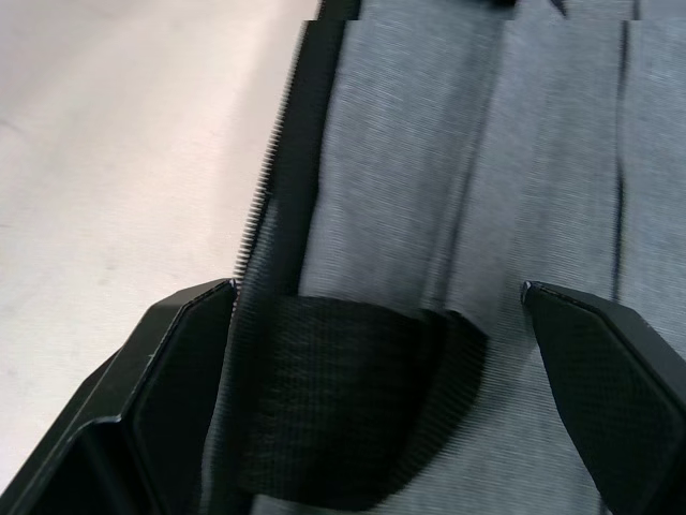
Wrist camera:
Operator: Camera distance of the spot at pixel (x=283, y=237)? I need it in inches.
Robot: Roughly 4in.
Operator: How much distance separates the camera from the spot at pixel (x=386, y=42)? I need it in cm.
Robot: That's 12cm.
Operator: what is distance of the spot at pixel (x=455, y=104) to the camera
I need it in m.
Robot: Somewhere near 0.12m.
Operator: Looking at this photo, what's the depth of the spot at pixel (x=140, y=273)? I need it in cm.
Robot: Close to 12cm.
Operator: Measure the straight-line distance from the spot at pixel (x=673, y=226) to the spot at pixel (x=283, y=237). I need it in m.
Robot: Looks like 0.11m.
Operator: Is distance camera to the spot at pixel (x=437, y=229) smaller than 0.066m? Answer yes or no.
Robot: no
